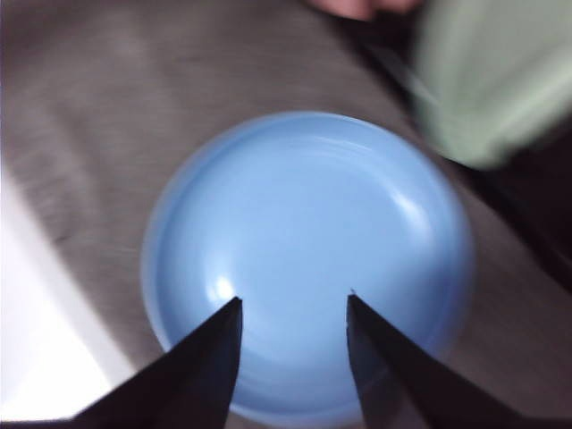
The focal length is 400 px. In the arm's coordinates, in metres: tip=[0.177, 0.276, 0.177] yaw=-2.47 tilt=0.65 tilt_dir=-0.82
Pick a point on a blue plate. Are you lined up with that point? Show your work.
Blue plate: at (302, 209)
Spot straight below the gripper: (305, 320)
Gap right in the picture ≈ -0.002 m
Gap up in the picture ≈ 0.074 m
Picture right, in the arm's axes = (cos(yaw), sin(yaw)) = (cos(-2.47), sin(-2.47)) = (-0.783, -0.622)
Picture up, in the arm's axes = (-sin(yaw), cos(yaw)) = (0.622, -0.783)
Move = gap right · picture right + gap up · picture up = -0.002 · (-0.783, -0.622) + 0.074 · (0.622, -0.783) = (0.048, -0.057) m
Target = tip + move = (0.177, 0.276) + (0.048, -0.057) = (0.225, 0.219) m
Distance to move = √(0.048² + (-0.057)²) = 0.075 m
Lined up (within 0.02 m)? 0.075 ≥ 0.02, so no
